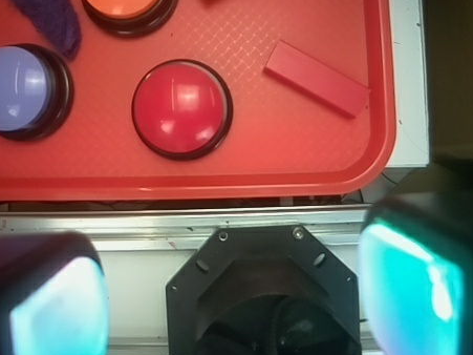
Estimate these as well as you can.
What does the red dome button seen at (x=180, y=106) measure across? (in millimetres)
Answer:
85 millimetres
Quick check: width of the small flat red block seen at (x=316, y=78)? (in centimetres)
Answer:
3.0 centimetres
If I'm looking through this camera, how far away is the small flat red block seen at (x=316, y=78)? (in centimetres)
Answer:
29.8 centimetres
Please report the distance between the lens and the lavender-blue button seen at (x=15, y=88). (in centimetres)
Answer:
28.5 centimetres
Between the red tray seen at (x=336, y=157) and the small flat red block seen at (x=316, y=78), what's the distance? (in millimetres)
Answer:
75 millimetres
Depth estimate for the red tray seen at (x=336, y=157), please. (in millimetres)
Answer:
315 millimetres
